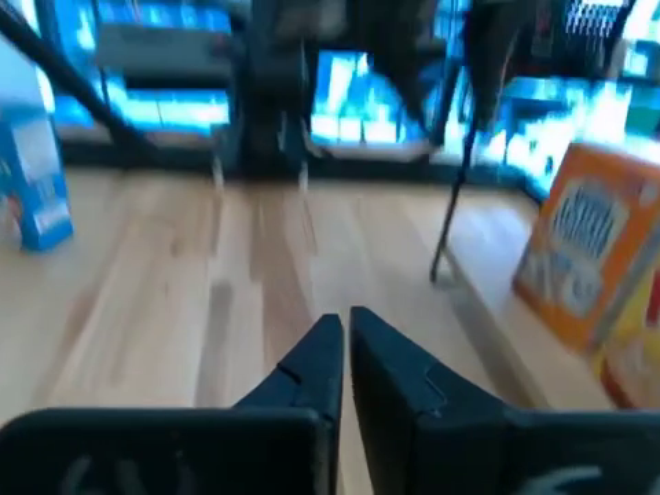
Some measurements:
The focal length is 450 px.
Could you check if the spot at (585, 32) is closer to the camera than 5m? yep
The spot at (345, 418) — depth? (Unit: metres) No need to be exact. 0.09m
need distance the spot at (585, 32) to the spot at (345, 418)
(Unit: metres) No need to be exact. 2.56m
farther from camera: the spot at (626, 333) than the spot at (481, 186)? nope
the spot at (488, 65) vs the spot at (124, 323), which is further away the spot at (124, 323)
